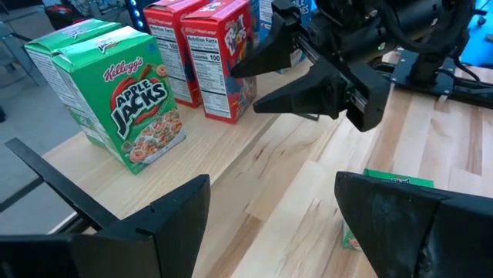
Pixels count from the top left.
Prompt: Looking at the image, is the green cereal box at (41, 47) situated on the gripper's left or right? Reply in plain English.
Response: To line up with the green cereal box at (41, 47), the gripper must shift left.

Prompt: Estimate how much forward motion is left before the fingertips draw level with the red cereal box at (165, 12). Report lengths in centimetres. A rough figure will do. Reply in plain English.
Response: For the fingertips to be even with the red cereal box at (165, 12), the arm must advance 19 centimetres.

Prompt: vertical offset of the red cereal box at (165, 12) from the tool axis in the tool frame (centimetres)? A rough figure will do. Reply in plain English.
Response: The up/down move of the end effector in its own frame that lines it up with the red cereal box at (165, 12) is 9 centimetres up.

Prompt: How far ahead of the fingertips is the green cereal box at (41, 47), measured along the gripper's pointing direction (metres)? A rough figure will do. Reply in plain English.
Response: The approach-axis offset between the TCP and the green cereal box at (41, 47) is 0.13 metres.

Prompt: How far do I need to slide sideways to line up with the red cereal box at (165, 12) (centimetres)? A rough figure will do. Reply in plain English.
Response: The side offset from the fingertips to the red cereal box at (165, 12) works out to 10 centimetres left.

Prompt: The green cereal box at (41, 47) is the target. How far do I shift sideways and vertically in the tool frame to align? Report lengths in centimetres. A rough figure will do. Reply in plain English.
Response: The in-plane displacement from the gripper axis to the green cereal box at (41, 47) amounts to 19 centimetres left and 6 centimetres up.

